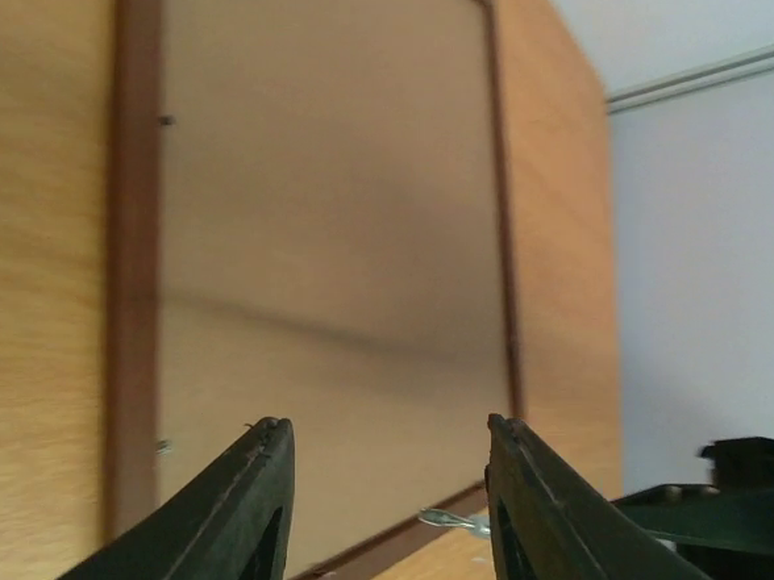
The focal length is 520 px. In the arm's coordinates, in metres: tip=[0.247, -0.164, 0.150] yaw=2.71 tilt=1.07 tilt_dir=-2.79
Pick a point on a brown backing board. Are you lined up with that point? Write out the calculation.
Brown backing board: at (133, 187)
Where the gripper would land if lowered straight down: (75, 408)
Offset right in the picture: about 0.009 m
Offset up in the picture: about 0.086 m
Picture right, in the arm's axes = (cos(yaw), sin(yaw)) = (cos(2.71), sin(2.71)) = (-0.908, 0.418)
Picture up, in the arm's axes = (-sin(yaw), cos(yaw)) = (-0.418, -0.908)
Move = offset right * picture right + offset up * picture up = 0.009 * (-0.908, 0.418) + 0.086 * (-0.418, -0.908) = (-0.044, -0.074) m
Target = tip + move = (0.247, -0.164) + (-0.044, -0.074) = (0.203, -0.238) m
Distance to move = sqrt((-0.044)^2 + (-0.074)^2) = 0.086 m
Lined up (within 0.02 m)? 0.086 >= 0.02, so no
